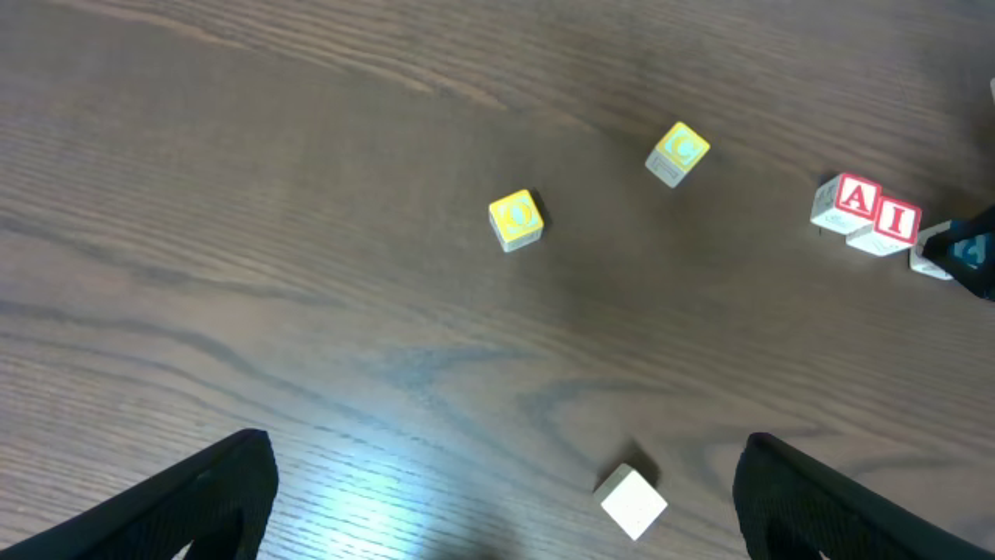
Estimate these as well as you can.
Gripper-frame vertical error to the block at x=627, y=497? Answer in a sentence.
The gripper-frame vertical offset from the gripper line to the block at x=627, y=497 comes out to 7.3 in down.
Is the block at x=627, y=497 on the gripper's right or left side? Answer in a sentence.
In the photo, the block at x=627, y=497 is found to the right of the gripper.
